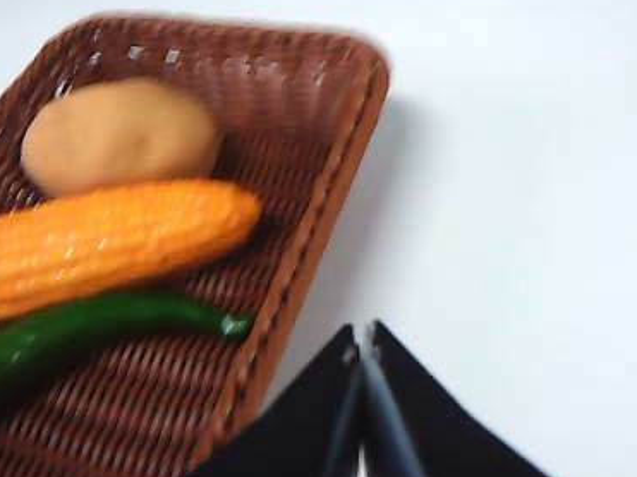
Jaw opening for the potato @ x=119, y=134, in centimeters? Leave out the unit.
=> 5.0
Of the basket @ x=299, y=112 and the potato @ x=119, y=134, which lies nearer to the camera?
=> potato
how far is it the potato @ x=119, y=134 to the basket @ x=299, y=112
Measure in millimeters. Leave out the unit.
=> 102
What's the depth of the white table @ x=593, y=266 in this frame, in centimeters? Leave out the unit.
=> 37.1
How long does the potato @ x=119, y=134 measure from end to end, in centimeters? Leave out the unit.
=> 9.0
